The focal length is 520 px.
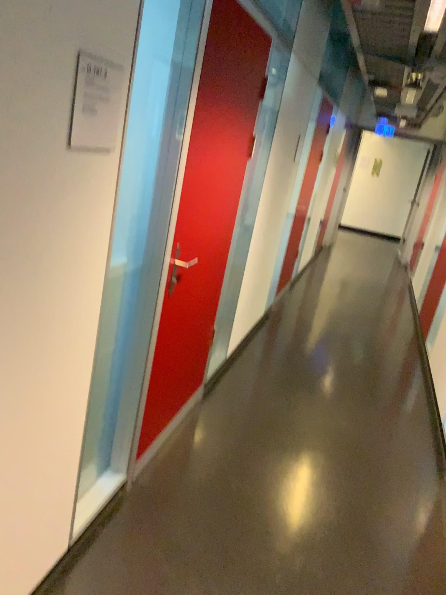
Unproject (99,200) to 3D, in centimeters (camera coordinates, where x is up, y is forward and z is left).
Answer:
(27, 145, 35)

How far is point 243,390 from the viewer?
353 centimetres

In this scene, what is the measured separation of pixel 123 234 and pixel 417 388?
9.84 feet

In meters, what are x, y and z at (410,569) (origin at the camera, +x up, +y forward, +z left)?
(-1.17, 2.25, -0.81)

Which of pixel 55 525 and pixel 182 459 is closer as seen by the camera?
pixel 55 525

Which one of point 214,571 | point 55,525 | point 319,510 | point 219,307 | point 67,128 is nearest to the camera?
point 67,128

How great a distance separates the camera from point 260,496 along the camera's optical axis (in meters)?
2.51

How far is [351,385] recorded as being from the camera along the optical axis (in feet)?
13.0

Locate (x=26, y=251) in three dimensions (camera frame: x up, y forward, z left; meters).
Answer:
(0.11, 1.19, 0.45)

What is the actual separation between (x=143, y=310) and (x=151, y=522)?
0.90 meters

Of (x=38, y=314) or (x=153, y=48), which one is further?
(x=153, y=48)

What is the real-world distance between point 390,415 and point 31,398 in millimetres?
2791

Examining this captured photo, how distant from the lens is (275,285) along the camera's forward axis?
4.93 metres

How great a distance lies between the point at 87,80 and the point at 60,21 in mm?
156

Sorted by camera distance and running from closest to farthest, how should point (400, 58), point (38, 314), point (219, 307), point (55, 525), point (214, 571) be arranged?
point (38, 314) < point (55, 525) < point (214, 571) < point (219, 307) < point (400, 58)

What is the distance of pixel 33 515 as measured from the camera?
1.58 m

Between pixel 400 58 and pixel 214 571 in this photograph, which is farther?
pixel 400 58

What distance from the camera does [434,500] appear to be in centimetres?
276

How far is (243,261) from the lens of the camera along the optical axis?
3407mm

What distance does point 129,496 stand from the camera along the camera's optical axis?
2.35 metres

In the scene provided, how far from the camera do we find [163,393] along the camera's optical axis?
2.55 m

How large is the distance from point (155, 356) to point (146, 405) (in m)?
0.26

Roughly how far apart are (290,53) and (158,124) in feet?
6.72
